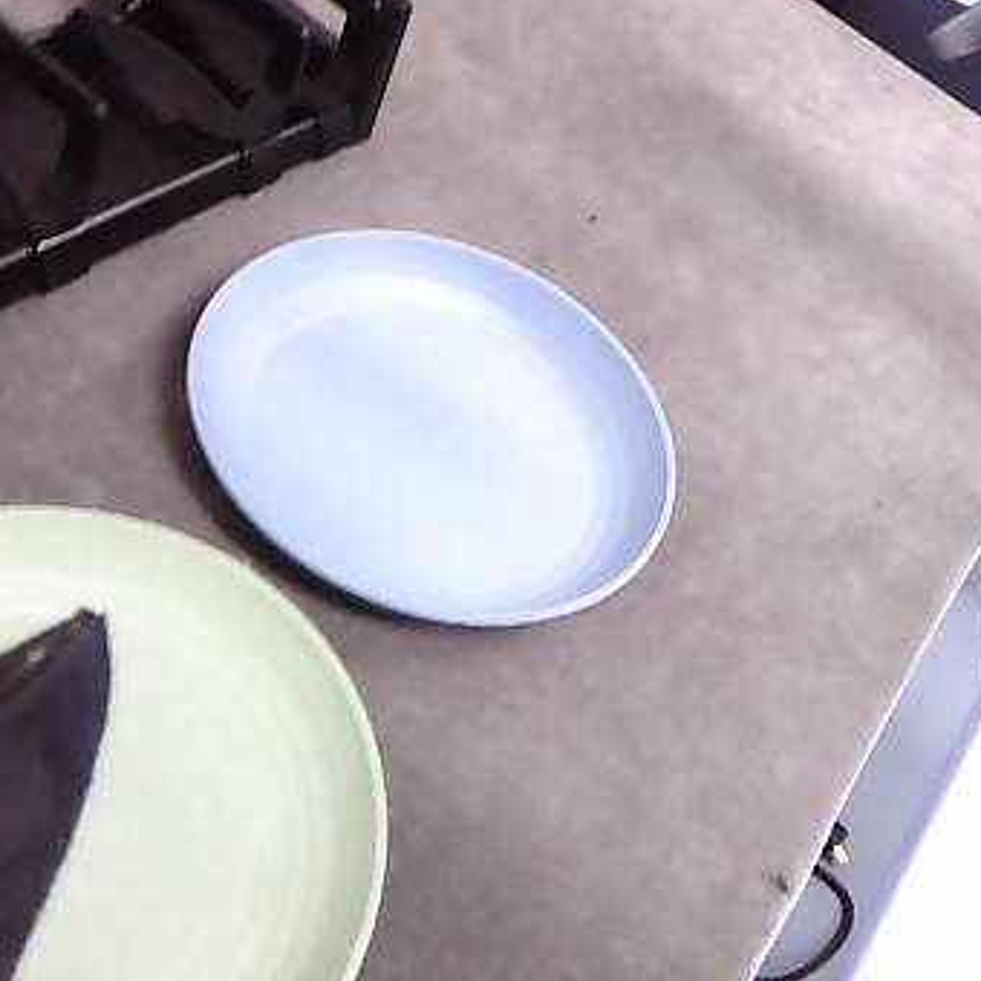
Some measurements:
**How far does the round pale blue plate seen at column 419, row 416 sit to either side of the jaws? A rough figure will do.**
left by 5cm

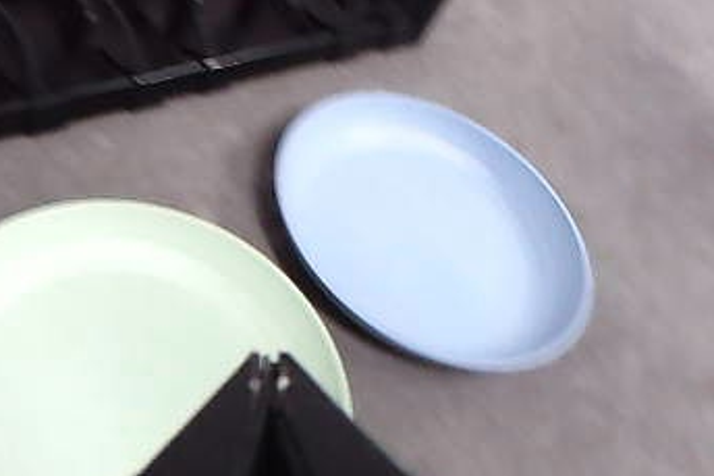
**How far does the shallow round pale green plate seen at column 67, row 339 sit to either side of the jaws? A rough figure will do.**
left by 9cm

